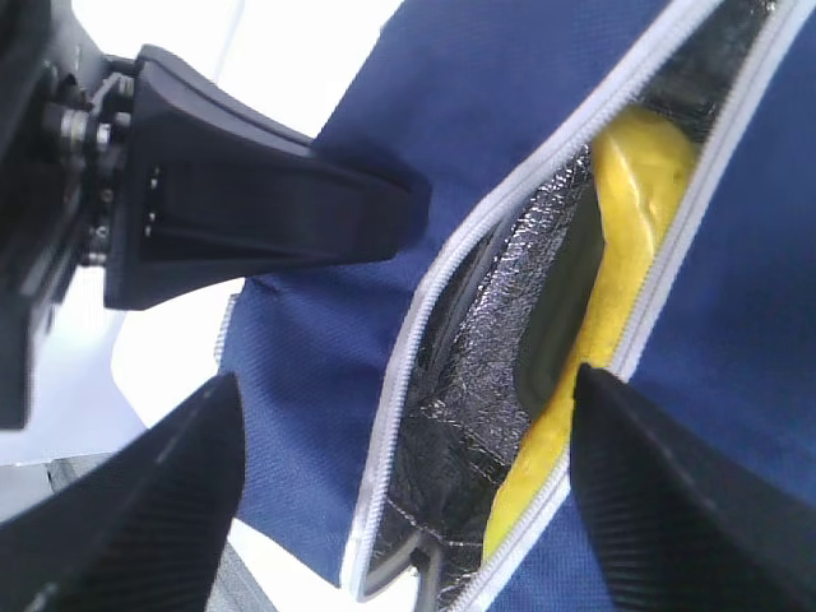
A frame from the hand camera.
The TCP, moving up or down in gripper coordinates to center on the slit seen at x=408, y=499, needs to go 5 inches down.
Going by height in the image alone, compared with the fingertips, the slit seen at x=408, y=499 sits lower.
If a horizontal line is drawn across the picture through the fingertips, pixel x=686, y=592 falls below it.
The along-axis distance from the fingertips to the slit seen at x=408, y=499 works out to 5 inches.
